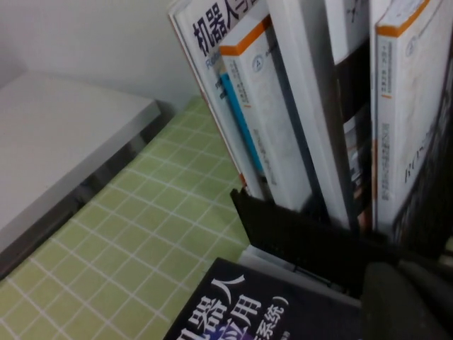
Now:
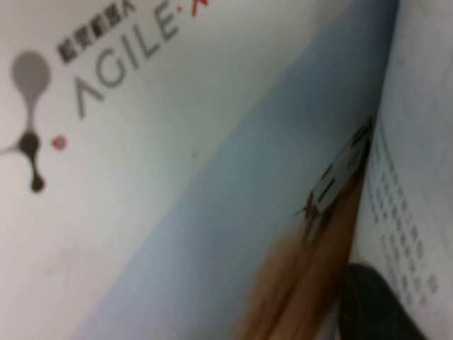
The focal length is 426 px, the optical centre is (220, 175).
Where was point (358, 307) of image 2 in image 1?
on the gripper
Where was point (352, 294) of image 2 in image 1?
on the gripper
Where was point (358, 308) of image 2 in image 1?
on the gripper
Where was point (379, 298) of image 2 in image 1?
on the gripper
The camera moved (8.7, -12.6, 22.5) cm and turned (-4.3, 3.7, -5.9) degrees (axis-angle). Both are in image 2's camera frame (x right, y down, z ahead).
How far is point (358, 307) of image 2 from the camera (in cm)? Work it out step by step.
Match in image 1: it moves with the camera, so can't triangulate
Depth by eye ≈ 8.8 cm
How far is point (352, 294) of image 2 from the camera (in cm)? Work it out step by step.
Match in image 1: it moves with the camera, so can't triangulate
Depth by eye ≈ 9.7 cm
